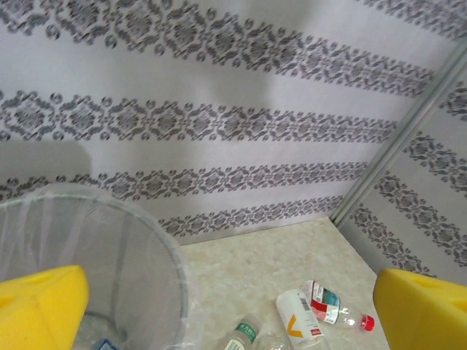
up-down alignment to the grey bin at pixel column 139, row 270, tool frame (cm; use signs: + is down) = 21
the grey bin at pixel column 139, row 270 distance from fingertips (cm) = 33
